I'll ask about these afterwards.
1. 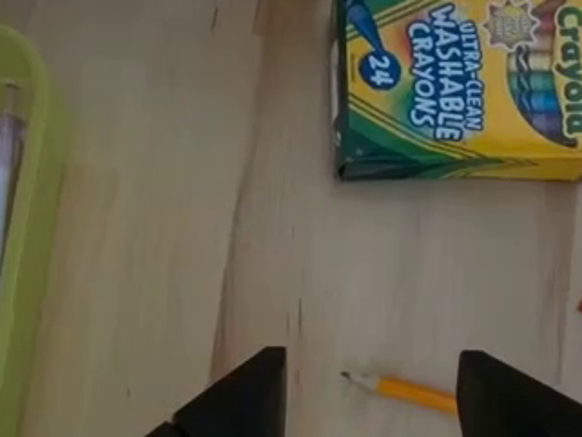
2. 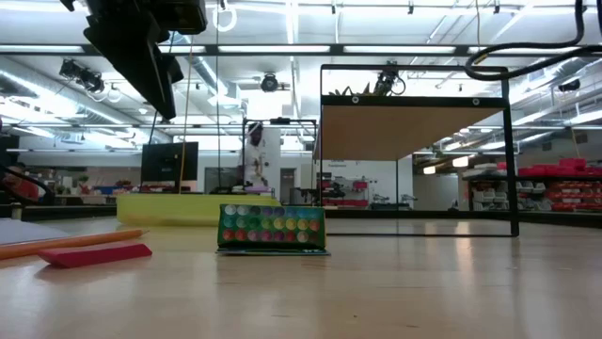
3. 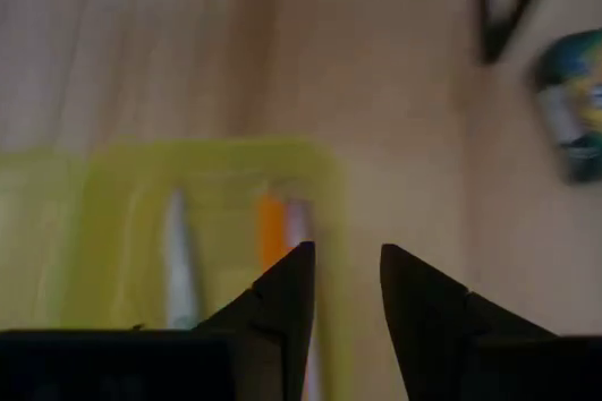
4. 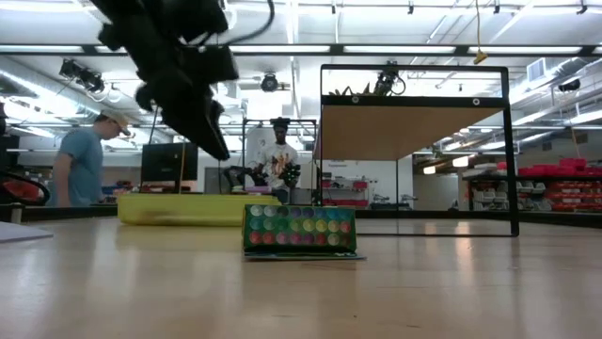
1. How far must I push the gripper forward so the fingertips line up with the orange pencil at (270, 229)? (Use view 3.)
7.4 centimeters
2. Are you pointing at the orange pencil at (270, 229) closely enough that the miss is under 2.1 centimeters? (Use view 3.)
no
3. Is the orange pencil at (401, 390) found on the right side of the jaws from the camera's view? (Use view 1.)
yes
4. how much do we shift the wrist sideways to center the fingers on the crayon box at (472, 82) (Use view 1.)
4.4 centimeters to the right
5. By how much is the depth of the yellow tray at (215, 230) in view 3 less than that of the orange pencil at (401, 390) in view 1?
3.0 centimeters
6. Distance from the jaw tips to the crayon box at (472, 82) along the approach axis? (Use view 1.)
13.9 centimeters
